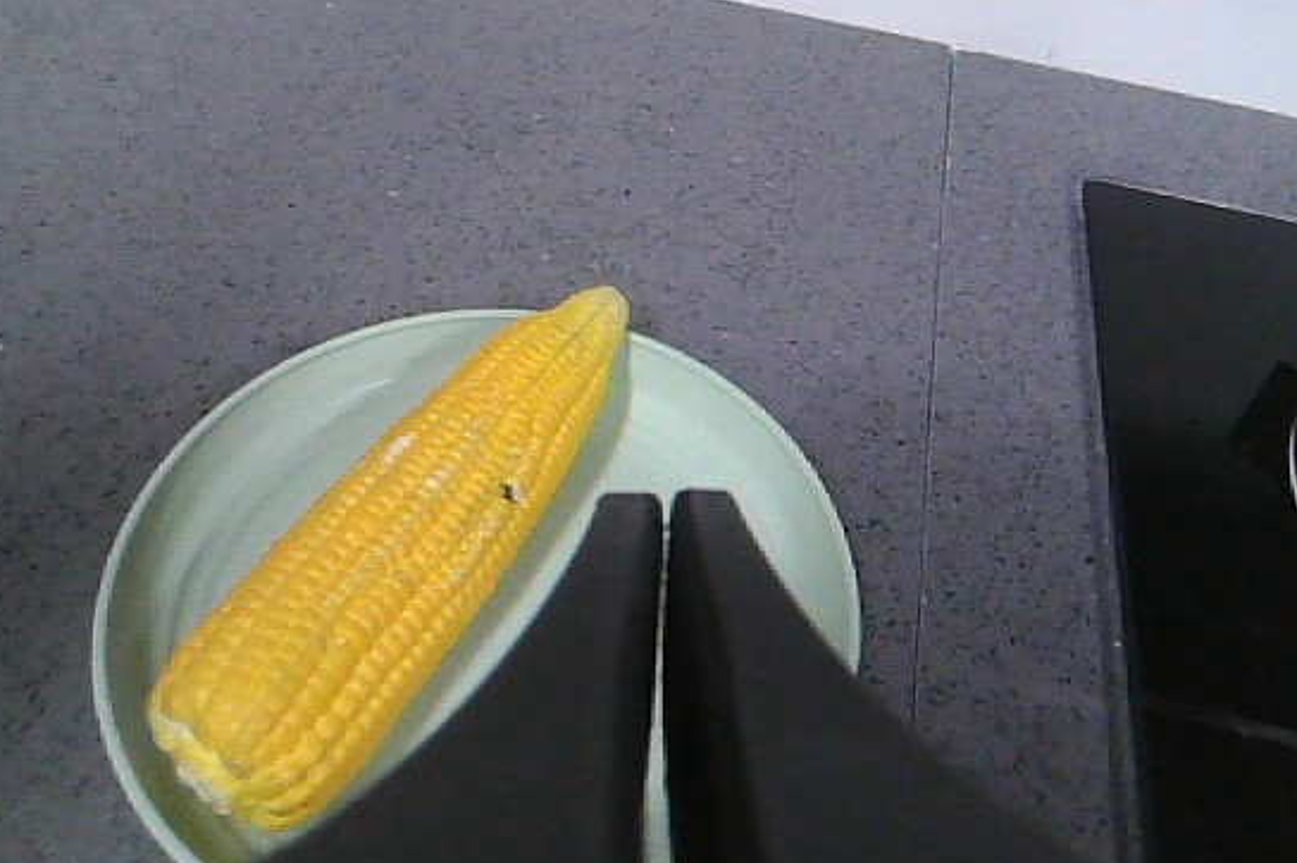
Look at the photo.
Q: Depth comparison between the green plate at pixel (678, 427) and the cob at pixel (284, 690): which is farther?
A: Checking the green plate at pixel (678, 427) against the cob at pixel (284, 690), the farther from the camera turns out to be the green plate.
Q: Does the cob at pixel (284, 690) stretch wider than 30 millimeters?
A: Yes.
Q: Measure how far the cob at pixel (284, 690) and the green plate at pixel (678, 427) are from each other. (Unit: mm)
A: Measured point to point, the cob at pixel (284, 690) and the green plate at pixel (678, 427) are 151 millimeters apart.
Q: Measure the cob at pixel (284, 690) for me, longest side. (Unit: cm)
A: The actual length of the cob at pixel (284, 690) is close to 17.5 centimeters.
